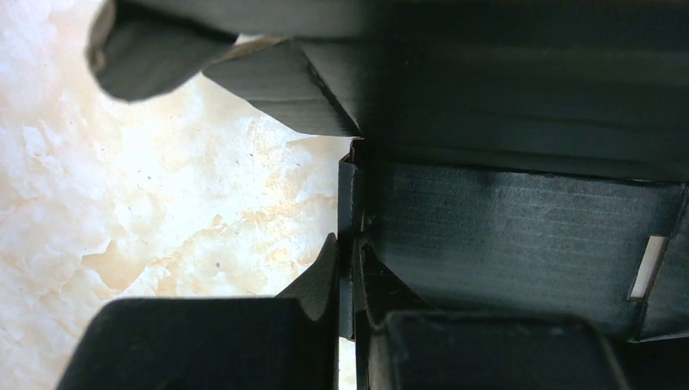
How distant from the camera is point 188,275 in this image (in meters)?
0.19

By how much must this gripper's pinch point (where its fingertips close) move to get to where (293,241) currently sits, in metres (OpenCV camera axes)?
(-0.028, 0.004, 0.026)

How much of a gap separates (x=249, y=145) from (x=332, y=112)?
79 millimetres

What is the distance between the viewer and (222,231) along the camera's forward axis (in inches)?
7.13

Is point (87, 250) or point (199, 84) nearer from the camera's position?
point (199, 84)

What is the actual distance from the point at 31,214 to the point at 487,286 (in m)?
0.26

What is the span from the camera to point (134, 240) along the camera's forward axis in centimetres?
19.4

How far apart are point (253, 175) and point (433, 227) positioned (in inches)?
3.44

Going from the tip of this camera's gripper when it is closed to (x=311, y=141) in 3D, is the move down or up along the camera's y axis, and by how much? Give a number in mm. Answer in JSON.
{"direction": "up", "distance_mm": 43}

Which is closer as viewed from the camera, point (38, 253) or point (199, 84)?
point (199, 84)

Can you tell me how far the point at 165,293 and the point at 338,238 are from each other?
0.415 ft

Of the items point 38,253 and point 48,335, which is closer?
point 38,253

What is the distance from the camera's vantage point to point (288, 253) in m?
0.18

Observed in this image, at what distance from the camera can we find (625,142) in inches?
3.69

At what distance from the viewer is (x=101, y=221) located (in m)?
0.20

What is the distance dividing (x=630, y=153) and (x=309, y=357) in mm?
116

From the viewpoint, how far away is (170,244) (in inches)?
7.49

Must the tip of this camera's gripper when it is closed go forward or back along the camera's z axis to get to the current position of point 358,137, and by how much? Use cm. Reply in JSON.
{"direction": "back", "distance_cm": 1.9}

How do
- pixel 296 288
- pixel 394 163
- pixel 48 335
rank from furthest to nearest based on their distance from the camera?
pixel 48 335 → pixel 394 163 → pixel 296 288

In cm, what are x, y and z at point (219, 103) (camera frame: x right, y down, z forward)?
(-6.0, -4.2, 16.1)

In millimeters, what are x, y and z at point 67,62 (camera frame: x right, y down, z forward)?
(-138, -65, 170)

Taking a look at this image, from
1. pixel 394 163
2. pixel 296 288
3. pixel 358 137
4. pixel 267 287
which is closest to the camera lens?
pixel 296 288

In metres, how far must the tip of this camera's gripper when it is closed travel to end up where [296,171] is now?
0.04

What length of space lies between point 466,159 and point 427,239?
0.04 meters

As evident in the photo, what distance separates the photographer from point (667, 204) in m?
0.13

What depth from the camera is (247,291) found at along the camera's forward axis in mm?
189

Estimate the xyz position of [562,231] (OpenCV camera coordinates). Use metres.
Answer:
(0.089, 0.015, 0.146)
